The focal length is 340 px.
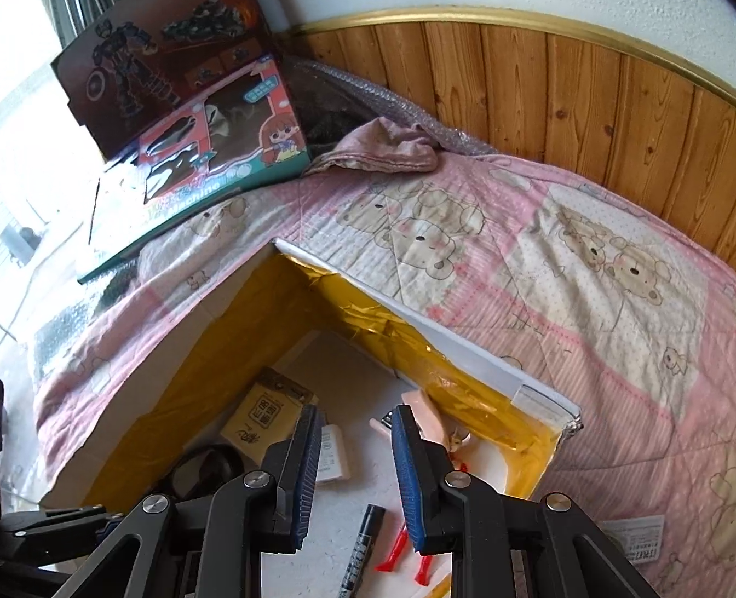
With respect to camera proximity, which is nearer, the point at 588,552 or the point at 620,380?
the point at 588,552

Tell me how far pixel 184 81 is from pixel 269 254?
0.576m

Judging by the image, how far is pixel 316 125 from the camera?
0.551m

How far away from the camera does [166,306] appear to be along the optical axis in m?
0.405

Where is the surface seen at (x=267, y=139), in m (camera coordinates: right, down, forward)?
(-0.146, -0.240, 0.449)

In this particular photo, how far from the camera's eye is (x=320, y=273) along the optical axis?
0.214 meters

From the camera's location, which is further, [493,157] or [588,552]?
[493,157]

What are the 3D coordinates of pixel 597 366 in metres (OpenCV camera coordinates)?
(0.204, 0.054, 0.244)

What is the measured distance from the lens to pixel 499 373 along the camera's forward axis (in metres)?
0.150

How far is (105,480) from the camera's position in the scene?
18.6cm

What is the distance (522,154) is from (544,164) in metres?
0.040

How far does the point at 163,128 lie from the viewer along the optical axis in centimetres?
52.4

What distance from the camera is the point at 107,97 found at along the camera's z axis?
18.01 inches

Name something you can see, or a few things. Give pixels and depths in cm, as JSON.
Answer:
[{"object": "pink bear-print quilt", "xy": [602, 293], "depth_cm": 28.5}, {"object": "crumpled cloth", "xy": [384, 150], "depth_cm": 46.0}, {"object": "white charger plug", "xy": [332, 458], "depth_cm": 22.8}, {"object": "white foam box", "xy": [466, 357], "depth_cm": 16.3}, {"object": "pink stapler", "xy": [430, 419], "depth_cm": 22.9}, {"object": "black marker", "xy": [350, 567], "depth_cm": 18.5}]

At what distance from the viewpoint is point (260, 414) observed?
0.255m

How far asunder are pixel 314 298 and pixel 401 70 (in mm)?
430

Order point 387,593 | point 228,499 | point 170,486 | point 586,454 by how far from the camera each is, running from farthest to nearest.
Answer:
1. point 170,486
2. point 586,454
3. point 387,593
4. point 228,499

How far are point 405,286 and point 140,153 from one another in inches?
23.58
